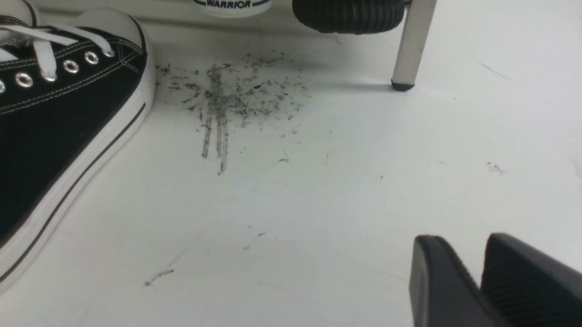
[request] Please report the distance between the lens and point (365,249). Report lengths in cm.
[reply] 25.7
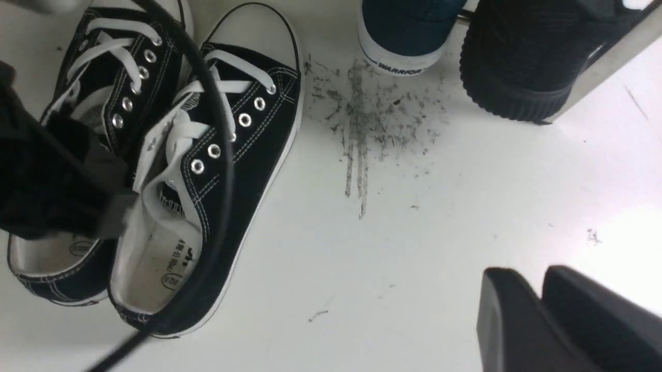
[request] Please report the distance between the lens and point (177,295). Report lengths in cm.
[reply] 28.5
